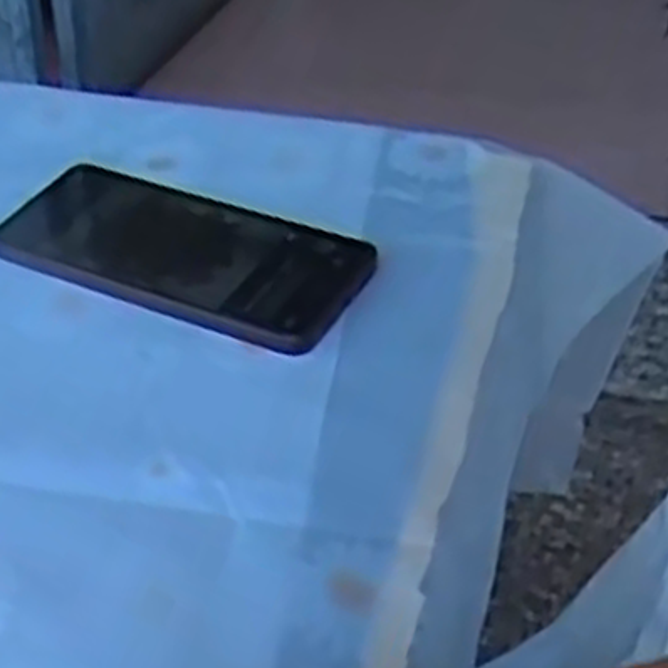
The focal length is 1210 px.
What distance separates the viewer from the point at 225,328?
19.82 inches

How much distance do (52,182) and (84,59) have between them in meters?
1.011

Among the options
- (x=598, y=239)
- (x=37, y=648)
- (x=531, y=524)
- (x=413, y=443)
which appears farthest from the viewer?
(x=531, y=524)

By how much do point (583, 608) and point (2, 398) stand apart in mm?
485

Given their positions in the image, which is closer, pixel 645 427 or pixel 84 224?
pixel 84 224

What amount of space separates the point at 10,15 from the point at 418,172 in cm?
99.9

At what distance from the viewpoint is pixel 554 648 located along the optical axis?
0.834 metres

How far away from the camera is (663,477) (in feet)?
3.702

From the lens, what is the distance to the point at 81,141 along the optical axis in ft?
2.031

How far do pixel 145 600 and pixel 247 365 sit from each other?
0.421 feet

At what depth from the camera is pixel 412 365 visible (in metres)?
0.494

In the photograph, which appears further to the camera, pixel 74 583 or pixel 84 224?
pixel 84 224

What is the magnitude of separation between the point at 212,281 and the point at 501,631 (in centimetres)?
59.3

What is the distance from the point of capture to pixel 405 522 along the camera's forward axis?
42.7cm

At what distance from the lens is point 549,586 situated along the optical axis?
103.4 cm

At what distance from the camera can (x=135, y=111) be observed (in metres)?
0.649

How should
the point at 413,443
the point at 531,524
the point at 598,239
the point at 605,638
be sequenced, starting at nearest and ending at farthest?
the point at 413,443
the point at 598,239
the point at 605,638
the point at 531,524

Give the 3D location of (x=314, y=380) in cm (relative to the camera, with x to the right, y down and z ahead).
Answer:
(-0.8, 1.8, 48.2)

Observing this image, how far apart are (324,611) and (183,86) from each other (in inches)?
62.96

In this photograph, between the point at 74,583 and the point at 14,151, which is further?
the point at 14,151

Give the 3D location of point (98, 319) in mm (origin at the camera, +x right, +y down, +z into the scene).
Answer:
(-101, -6, 511)

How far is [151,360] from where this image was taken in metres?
0.492

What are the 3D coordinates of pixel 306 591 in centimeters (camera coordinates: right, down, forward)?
(-0.9, 8.5, 39.8)
